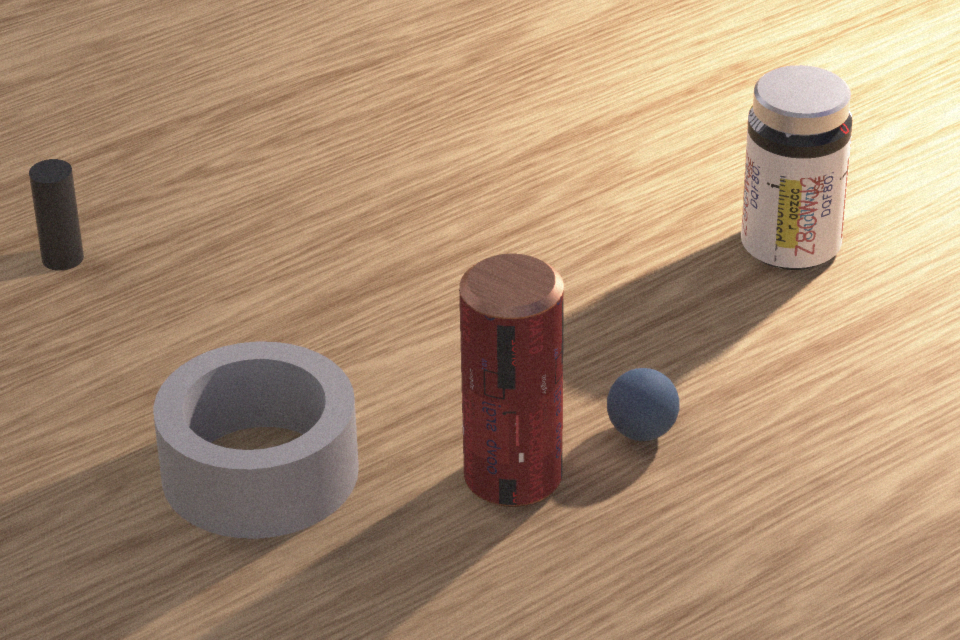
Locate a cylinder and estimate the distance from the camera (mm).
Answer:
(56, 214), 1503 mm

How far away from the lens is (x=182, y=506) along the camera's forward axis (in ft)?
4.411

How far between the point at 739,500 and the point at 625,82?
41.9cm

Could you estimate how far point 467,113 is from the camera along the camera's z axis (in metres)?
1.658

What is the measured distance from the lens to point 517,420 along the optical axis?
131.2 centimetres

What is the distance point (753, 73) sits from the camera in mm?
1692

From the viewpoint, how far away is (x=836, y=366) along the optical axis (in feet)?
4.738

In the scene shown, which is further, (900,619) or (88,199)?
(88,199)

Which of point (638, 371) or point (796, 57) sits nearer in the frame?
point (638, 371)

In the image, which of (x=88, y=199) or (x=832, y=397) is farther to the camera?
(x=88, y=199)

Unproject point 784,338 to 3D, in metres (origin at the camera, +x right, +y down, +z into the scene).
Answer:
(0.175, 0.011, 1.465)

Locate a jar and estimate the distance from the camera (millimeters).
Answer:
(796,167), 1465 millimeters

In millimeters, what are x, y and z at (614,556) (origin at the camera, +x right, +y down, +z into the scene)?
(70, 123, 1322)

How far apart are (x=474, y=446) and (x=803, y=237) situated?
276 millimetres

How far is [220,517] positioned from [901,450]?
371 millimetres

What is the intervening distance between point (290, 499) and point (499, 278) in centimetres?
16.2

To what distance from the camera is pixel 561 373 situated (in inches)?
51.84

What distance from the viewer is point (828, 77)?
147.8 cm

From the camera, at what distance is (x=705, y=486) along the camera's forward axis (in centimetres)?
136.4
